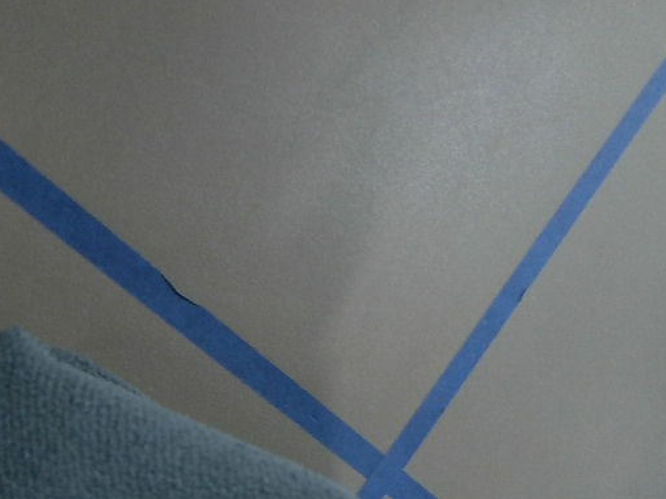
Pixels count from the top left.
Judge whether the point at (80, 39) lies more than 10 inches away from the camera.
nope

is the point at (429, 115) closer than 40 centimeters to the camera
yep

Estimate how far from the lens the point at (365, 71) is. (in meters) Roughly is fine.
0.20

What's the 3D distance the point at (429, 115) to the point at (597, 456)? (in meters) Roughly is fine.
0.16

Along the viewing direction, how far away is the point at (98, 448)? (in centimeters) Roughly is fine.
16

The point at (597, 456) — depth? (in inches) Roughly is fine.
10

